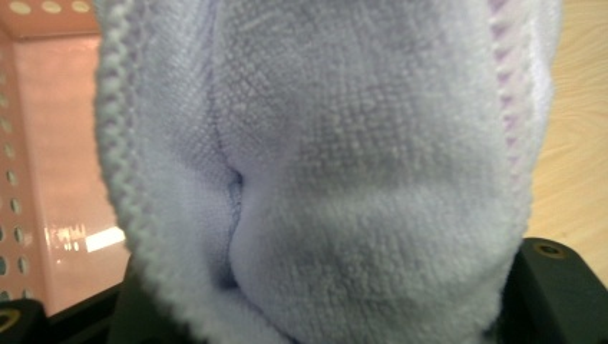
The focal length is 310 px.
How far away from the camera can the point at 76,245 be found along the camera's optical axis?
176 mm

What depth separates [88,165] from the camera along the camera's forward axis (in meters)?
0.189

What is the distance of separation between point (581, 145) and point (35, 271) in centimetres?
49.1

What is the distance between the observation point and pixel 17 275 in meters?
0.146

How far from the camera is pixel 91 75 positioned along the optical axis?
20.4 cm

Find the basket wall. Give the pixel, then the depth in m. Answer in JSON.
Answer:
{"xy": [50, 144], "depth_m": 0.186}

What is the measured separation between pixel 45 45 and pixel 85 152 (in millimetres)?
78

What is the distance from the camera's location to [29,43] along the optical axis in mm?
198

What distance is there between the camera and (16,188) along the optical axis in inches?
6.37

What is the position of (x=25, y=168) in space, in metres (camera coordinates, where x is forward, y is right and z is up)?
(0.173, -0.156, 0.002)

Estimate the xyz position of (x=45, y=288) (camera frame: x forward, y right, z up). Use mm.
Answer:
(165, -138, -62)

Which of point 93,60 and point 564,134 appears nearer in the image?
point 93,60

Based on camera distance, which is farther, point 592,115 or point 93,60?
point 592,115

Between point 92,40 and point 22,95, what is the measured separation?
2.20 inches

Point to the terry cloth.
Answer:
(323, 178)

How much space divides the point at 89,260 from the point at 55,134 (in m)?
0.080

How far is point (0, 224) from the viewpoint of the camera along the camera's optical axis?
0.144 m

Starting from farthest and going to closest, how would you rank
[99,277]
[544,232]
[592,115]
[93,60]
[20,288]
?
1. [592,115]
2. [544,232]
3. [93,60]
4. [99,277]
5. [20,288]

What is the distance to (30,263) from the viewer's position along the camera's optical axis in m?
0.158
